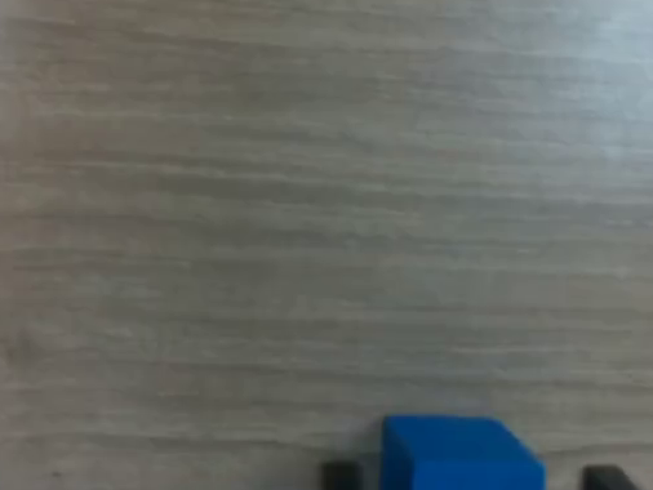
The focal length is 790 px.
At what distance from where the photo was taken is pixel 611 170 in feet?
0.563

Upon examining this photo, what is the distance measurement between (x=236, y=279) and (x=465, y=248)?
49mm

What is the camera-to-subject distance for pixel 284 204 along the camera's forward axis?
0.535 feet

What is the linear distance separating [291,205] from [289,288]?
0.017 metres

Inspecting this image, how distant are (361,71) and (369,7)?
1.3 centimetres

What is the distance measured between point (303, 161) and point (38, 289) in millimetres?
59

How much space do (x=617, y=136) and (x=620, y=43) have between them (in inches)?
0.77

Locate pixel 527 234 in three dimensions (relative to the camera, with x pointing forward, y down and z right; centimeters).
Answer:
(17.1, -0.2, 4.3)

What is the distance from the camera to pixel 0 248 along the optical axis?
0.157m

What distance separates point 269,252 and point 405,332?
0.034 metres

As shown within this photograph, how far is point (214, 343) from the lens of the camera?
164 mm

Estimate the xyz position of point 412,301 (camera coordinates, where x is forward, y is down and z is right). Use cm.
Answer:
(16.9, 1.2, 1.8)

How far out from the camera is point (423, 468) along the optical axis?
5.70 inches

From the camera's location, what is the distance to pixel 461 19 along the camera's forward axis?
0.538 ft

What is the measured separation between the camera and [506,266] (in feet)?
0.560

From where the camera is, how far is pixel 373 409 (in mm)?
170

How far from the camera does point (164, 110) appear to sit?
15.8cm

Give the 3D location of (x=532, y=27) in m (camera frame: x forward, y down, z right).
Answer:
(0.166, -0.045, 0.043)
